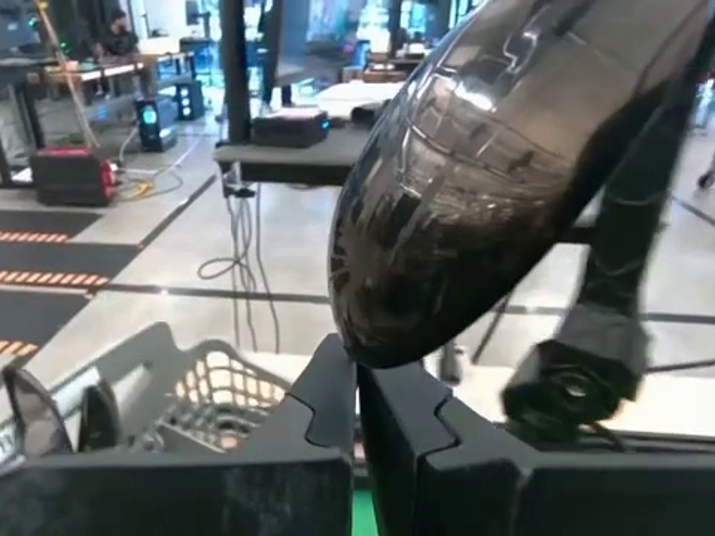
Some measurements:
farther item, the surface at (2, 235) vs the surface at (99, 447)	surface at (2, 235)
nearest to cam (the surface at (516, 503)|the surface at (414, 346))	surface at (516, 503)
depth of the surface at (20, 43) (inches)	124
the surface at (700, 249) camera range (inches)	111
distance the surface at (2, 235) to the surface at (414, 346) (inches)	137
